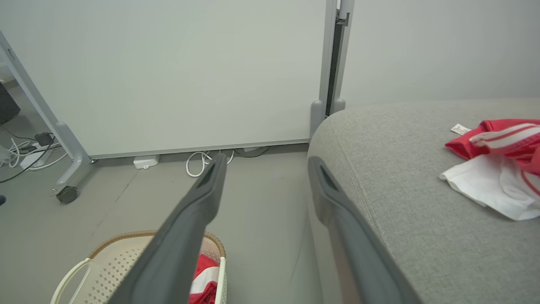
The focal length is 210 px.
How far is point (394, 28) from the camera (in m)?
0.581
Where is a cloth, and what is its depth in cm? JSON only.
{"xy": [203, 289], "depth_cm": 36.9}
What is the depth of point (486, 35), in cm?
58.6
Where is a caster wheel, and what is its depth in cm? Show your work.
Location: (68, 194)
Edges: (60, 201), (75, 188)
Size in the image = √((75 − 60)² + (201 − 188)²) = 20 px
Real size ≈ 6.6 cm
Depth = focal length × real size ÷ size in the image = 210 × 6.6 ÷ 20 = 69.3 cm
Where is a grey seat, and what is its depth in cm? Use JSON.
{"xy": [464, 251], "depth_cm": 17.6}
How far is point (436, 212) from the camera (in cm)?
21.0
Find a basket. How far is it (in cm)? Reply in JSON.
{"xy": [111, 260], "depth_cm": 43.8}
